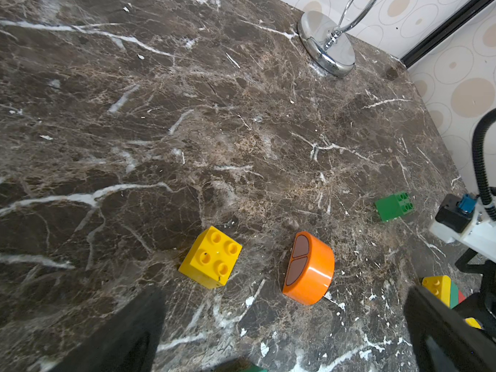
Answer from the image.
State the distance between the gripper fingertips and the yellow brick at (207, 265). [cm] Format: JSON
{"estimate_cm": 10.6}
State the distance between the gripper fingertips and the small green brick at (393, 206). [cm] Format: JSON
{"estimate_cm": 32.3}
